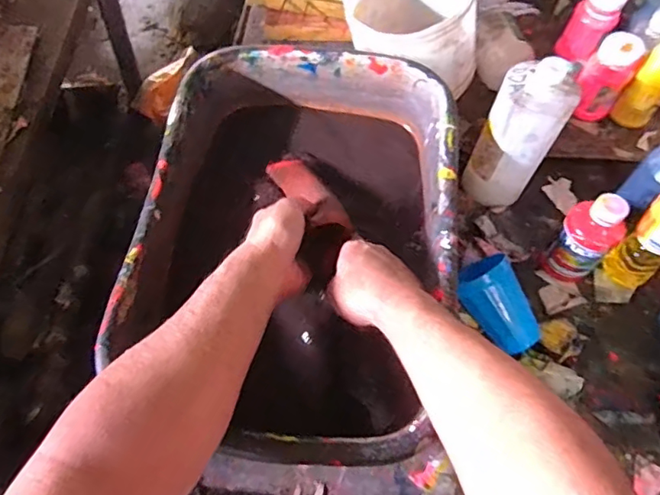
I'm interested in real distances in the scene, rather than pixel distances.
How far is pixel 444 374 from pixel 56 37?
1.155 metres

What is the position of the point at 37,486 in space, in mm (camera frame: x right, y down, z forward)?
(-172, 141, 305)

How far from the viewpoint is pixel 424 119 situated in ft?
2.128

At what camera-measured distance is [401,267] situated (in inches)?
21.29

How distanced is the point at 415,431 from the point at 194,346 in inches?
7.61

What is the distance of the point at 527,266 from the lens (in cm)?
69.0

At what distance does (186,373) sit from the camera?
1.275 feet

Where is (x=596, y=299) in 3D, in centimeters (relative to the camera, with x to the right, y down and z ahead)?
(32.6, 6.3, 67.1)

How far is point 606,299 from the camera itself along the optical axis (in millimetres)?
680

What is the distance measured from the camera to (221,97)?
2.227 ft

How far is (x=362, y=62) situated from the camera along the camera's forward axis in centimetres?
64.6

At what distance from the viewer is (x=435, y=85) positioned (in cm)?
62.0

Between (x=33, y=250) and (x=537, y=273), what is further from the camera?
(x=33, y=250)

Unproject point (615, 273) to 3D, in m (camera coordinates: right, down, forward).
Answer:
(0.350, 0.033, 0.675)

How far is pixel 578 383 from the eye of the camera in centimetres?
60.9

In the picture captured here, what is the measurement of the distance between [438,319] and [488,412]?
0.088 metres

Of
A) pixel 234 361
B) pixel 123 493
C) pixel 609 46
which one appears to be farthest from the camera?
pixel 609 46

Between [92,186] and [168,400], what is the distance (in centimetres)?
155.4

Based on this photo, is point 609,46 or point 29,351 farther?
point 29,351

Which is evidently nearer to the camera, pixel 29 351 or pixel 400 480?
pixel 400 480

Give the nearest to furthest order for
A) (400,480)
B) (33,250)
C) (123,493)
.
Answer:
(123,493) → (400,480) → (33,250)

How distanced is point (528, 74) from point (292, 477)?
1.634ft

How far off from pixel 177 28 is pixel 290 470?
182.9 cm
